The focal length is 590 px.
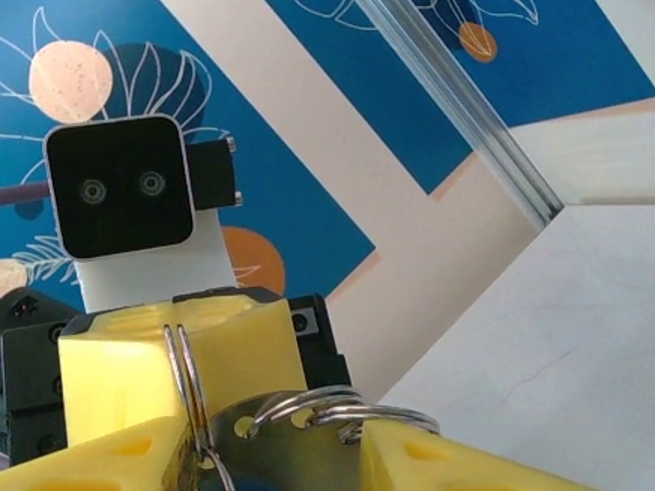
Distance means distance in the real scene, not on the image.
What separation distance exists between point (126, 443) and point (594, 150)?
777 millimetres

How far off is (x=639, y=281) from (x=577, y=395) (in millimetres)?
150

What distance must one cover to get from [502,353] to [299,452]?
63.7cm

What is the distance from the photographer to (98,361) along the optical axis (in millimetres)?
106

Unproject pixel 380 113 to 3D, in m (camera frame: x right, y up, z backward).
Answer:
(0.073, 0.185, -0.833)

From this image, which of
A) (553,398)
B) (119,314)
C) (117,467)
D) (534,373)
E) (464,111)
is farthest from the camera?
(464,111)

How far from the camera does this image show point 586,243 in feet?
2.463

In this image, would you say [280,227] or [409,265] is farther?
[409,265]

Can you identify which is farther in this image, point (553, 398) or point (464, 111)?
point (464, 111)

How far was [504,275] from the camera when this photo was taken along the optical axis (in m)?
0.822

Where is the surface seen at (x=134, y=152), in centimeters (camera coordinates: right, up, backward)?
(-5.9, 2.8, -17.5)

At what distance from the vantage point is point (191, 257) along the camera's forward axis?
0.188m

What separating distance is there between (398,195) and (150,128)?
0.689 meters

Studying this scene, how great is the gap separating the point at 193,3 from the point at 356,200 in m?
0.340

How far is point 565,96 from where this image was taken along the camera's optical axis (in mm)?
722

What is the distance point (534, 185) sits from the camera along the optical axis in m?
0.891

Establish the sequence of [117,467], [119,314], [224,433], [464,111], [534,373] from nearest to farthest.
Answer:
[117,467] < [224,433] < [119,314] < [534,373] < [464,111]

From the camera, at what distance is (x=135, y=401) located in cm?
9.9

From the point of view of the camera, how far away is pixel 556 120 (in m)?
0.766

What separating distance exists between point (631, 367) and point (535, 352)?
11.5 cm

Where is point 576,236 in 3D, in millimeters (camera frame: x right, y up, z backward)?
(313, 12, -778)

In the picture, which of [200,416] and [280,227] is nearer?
[200,416]

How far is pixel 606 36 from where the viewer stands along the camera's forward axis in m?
0.614
